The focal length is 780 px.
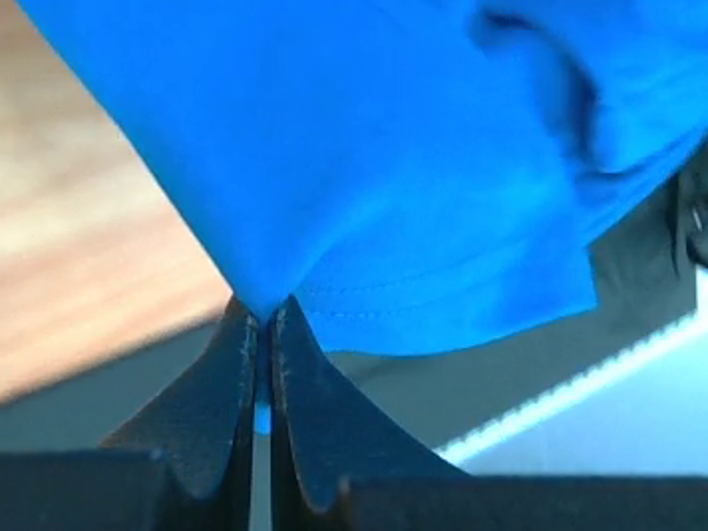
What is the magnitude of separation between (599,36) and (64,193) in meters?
0.170

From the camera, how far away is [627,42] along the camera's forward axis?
218 millimetres

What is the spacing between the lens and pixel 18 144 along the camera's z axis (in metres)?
0.232

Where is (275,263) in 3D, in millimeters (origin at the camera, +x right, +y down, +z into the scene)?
(-16, 0, 151)

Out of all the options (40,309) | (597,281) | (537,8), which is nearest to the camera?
(537,8)

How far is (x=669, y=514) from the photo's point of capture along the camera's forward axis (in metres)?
0.034

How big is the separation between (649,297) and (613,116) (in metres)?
0.226

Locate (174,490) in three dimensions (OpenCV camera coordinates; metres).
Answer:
(-0.009, 0.011, 0.038)

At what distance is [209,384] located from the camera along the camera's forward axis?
0.320ft

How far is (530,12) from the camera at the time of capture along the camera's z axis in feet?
0.759

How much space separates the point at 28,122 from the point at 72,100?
0.050 feet

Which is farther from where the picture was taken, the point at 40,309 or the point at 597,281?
the point at 597,281

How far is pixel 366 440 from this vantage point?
0.270ft

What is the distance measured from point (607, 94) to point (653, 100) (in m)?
0.016

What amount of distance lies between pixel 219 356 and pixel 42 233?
0.538 feet

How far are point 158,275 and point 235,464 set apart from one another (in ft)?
0.695

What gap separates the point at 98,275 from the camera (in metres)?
0.264

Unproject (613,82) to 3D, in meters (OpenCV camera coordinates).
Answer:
(0.069, -0.049, 0.213)

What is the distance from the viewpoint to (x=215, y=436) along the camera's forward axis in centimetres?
8.2

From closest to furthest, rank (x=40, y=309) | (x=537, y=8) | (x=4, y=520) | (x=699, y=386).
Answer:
(x=4, y=520) → (x=537, y=8) → (x=40, y=309) → (x=699, y=386)

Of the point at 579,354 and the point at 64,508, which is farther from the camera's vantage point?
the point at 579,354

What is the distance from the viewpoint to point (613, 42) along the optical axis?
217 millimetres

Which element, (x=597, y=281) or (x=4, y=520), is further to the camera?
(x=597, y=281)
